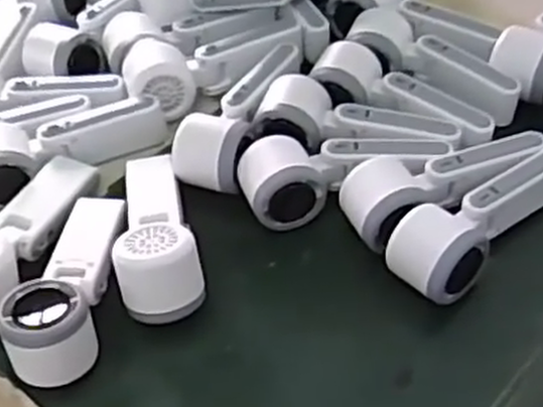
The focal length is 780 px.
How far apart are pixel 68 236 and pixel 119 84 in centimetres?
16.8

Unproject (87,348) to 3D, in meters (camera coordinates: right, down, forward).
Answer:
(-0.127, 0.102, 0.547)

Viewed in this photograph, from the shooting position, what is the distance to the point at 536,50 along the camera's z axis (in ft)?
2.19

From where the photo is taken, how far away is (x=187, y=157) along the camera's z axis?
637mm

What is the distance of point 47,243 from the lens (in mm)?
611

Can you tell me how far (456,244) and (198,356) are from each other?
0.660 ft

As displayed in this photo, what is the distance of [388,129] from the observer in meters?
0.64

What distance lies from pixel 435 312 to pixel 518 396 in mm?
86

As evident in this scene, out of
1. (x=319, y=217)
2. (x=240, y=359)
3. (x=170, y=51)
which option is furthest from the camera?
(x=170, y=51)

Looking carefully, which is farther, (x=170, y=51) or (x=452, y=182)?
(x=170, y=51)

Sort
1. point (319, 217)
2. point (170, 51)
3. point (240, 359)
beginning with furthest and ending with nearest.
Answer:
point (170, 51), point (319, 217), point (240, 359)

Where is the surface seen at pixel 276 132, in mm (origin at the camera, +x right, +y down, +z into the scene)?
(5, -56, 654)

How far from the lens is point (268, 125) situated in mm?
654

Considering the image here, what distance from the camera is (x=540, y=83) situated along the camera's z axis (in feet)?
2.19

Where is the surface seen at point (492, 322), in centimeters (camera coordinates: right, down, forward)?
(15.8, 8.6, 54.7)

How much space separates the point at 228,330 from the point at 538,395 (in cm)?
22.4

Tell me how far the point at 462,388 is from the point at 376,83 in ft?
0.92

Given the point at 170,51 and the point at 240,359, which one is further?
the point at 170,51

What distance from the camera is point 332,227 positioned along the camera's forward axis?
23.99 inches

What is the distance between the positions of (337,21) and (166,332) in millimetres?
340

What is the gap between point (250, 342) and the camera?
1.856 feet

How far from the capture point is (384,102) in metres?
0.68
